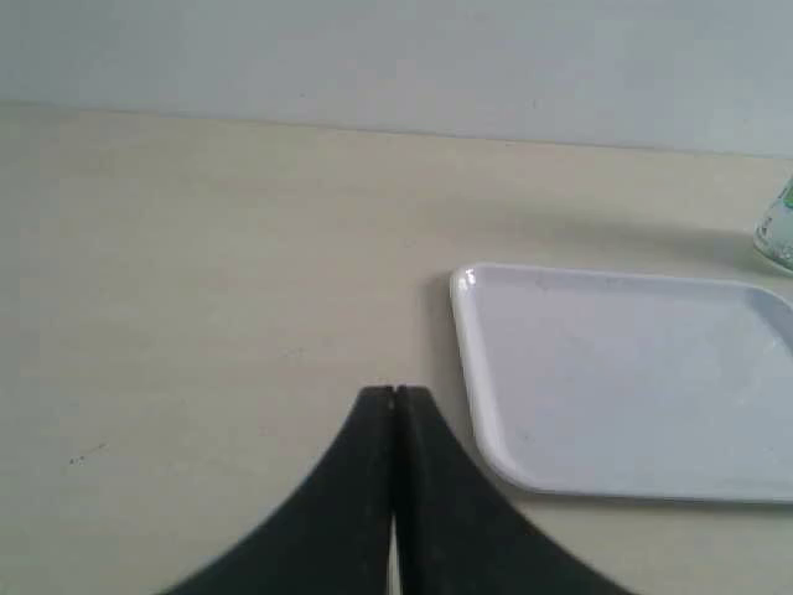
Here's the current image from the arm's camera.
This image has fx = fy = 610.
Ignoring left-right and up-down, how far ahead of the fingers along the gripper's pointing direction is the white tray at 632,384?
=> Roughly 24.5 centimeters.
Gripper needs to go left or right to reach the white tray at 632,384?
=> Right!
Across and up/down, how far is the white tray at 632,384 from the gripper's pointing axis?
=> 15.2 centimeters to the right and 13.7 centimeters down.
